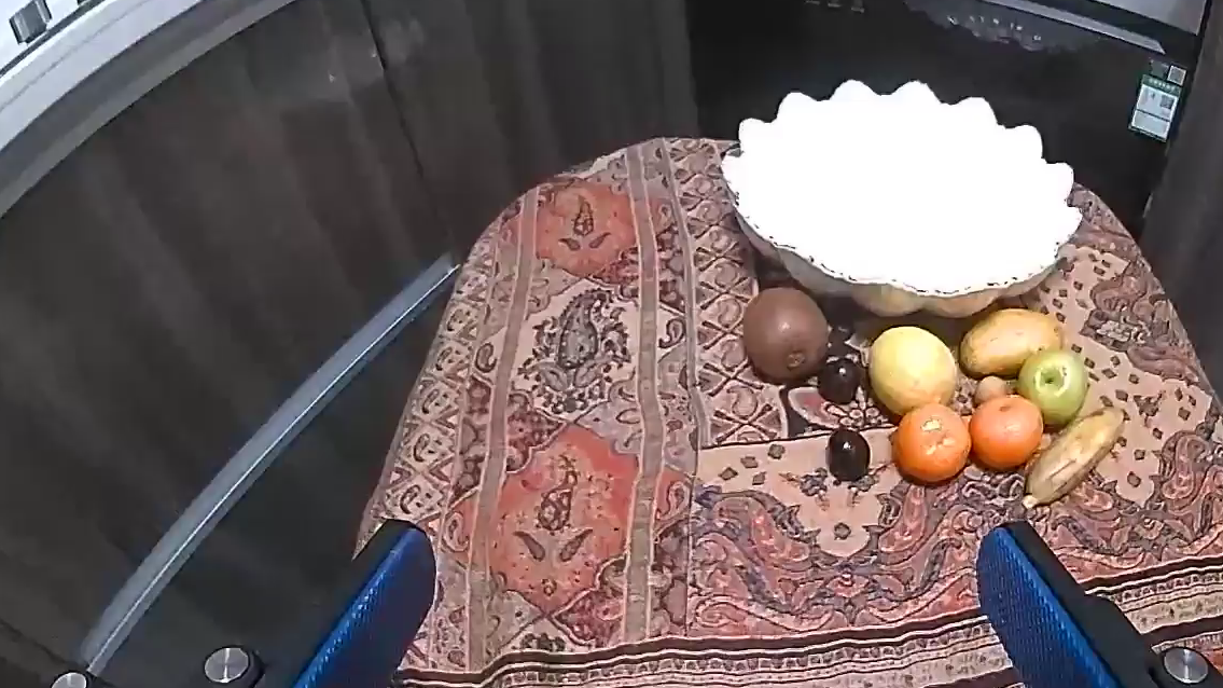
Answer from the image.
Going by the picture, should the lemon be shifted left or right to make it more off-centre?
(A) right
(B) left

(A) right

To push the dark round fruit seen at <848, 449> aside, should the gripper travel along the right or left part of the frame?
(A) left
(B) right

(B) right

